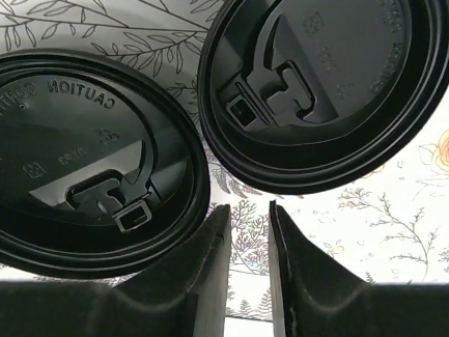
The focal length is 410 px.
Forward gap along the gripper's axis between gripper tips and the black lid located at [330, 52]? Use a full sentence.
The along-axis distance from the fingertips to the black lid located at [330, 52] works out to 39 millimeters.
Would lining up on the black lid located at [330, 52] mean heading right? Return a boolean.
true
